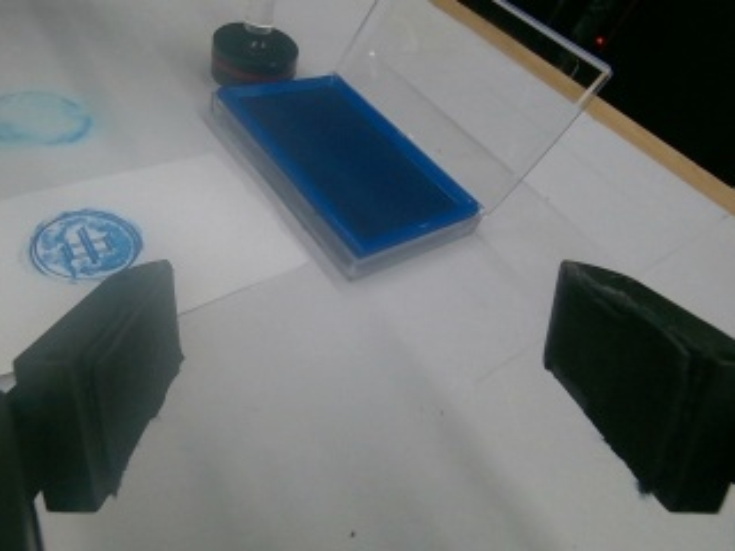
[request] Find the depth of point (398, 409). In cm, please. Round it. Spell it out.
[reply] Nineteen centimetres.
[request] How far from the camera would you say point (407, 200) is, in cm? Round it. Spell it out.
[reply] Twenty-five centimetres.
[request] Work out how much farther point (251, 67) lies from the camera than point (196, 306) does. In cm, please. Round it. Spell it out.
[reply] Ten centimetres.
[request] Please estimate how far point (407, 200) lies from point (251, 67). In cm, please. Round it. Spell it out.
[reply] Thirteen centimetres.
[request] Which sits closer to the camera, point (265, 51) or point (256, 322), in this frame?
[reply] Point (256, 322).
[request] Estimate how far from the lens point (547, 396) is. In cm, please. Round it. Spell it out.
[reply] Twenty-one centimetres.
[request] Point (256, 322) from point (547, 396), distance, in cm? Round it. Spell it out.
[reply] Twelve centimetres.
